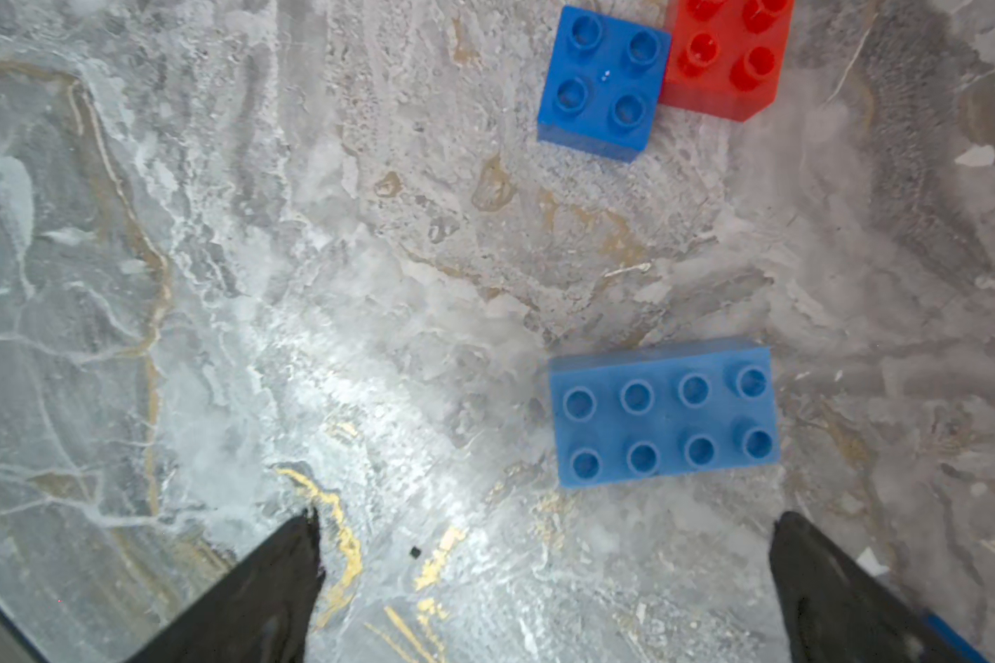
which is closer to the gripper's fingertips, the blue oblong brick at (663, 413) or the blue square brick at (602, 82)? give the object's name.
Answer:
blue oblong brick
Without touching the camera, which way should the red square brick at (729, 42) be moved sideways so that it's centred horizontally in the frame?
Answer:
left
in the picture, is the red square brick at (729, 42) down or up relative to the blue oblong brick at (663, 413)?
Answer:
up
